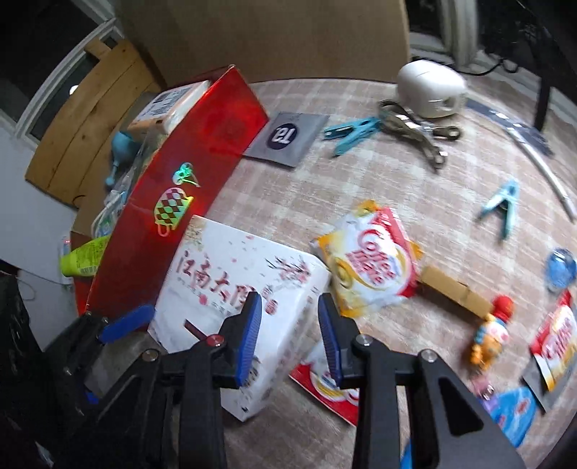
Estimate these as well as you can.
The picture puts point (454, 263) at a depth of 12.2 centimetres.
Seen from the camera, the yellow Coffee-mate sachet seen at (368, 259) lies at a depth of 13.8 centimetres.
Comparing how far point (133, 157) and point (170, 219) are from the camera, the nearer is point (170, 219).
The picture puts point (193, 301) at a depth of 14.9 centimetres.
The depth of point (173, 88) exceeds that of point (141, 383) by 17.6 centimetres.
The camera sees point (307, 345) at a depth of 14.4 centimetres.
